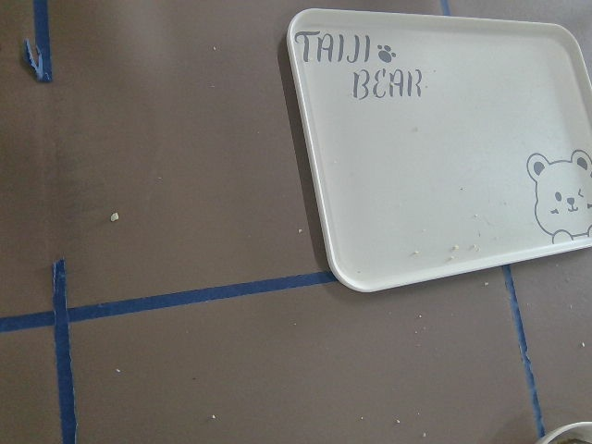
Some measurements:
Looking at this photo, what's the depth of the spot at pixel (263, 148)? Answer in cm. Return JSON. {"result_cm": 36.9}
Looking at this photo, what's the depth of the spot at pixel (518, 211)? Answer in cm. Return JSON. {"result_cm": 44.8}
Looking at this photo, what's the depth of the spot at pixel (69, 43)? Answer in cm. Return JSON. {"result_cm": 33.2}
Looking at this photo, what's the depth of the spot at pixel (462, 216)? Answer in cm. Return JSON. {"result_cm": 42.3}
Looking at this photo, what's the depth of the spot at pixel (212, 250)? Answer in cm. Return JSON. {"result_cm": 33.9}
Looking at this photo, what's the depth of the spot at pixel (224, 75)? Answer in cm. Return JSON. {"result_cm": 37.0}
